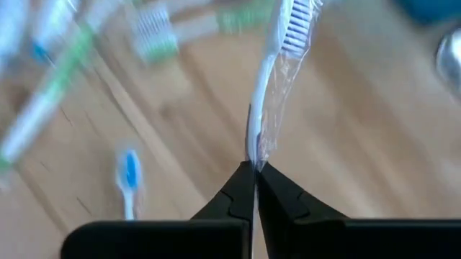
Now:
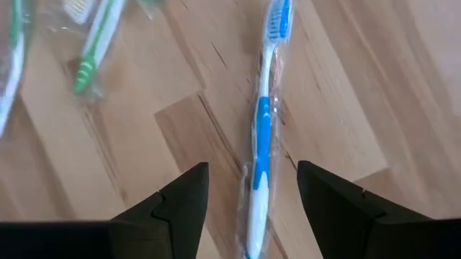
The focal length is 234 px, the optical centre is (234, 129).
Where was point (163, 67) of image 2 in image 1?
[22, 232]
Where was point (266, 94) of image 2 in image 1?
hidden
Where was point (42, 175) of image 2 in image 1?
out of view
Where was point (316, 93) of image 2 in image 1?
hidden
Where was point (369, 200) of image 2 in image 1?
on the gripper
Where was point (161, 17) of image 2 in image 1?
[17, 182]
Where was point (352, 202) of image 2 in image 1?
on the gripper
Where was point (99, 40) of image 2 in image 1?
out of view
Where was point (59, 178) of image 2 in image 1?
out of view
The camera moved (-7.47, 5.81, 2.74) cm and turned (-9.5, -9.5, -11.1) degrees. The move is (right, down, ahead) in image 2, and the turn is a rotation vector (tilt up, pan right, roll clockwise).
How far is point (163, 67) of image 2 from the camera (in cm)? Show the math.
Same point in image 1: (22, 232)
Lens distortion: small
With the camera's turn undone = (22, 232) rotated by (9.5, 9.5, 11.1) degrees = (81, 147)
Shift in x = 81 - 163 = -82 px
Pixels from centre = 81 - 234 = -153 px
Depth = (focal length * move right - pixels from centre * move ahead) / shift = (234 * (-7.47) - (-153) * 2.74) / (-82) = (-1747.98 - (-419.22)) / (-82) = -1328.76 / (-82) = 16.2 cm
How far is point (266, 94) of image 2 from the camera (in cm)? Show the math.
Same point in image 1: hidden, so can't triangulate
Depth by eye: about 14.8 cm
